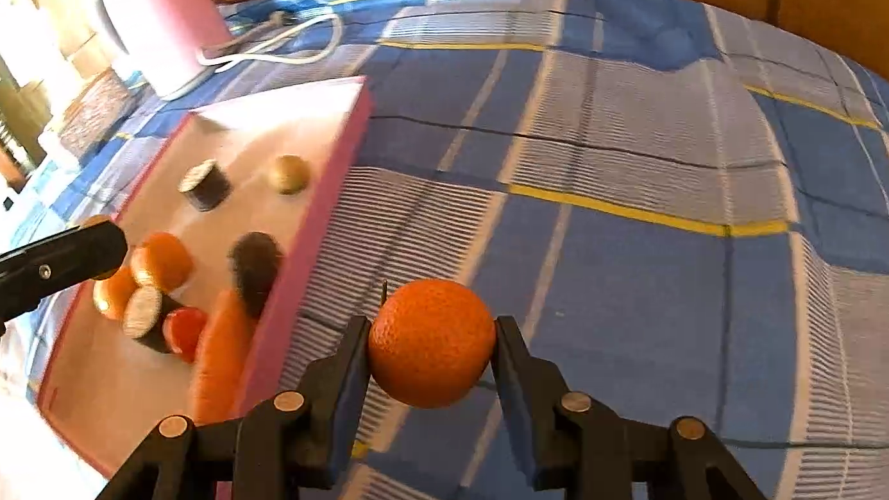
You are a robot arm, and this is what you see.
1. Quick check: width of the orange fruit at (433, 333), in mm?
33 mm.
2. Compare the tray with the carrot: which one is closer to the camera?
The carrot.
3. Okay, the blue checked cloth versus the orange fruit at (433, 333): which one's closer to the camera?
The orange fruit.
